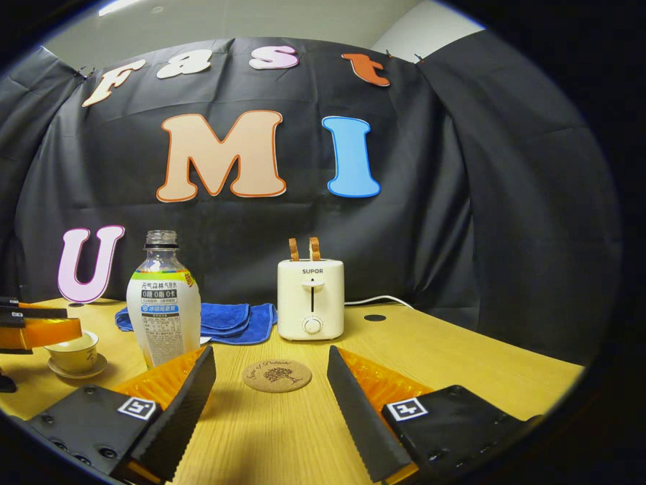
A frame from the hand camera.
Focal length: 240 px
Could you estimate how far the spot at (243, 254) is from the camera, in centimetres? Roughly is fine. Format: JSON
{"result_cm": 62}

I'd like to know which is nearer the camera: the round cork coaster @ (277, 375) or the spot at (164, 237). Format: JSON
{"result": "spot at (164, 237)"}

What distance is there between the spot at (164, 237) and the white toaster @ (311, 298), in centimetres? Roughly is fine. Format: JSON
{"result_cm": 30}

the depth at the white toaster @ (311, 298), in centimetres? Roughly is fine. Format: JSON
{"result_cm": 41}

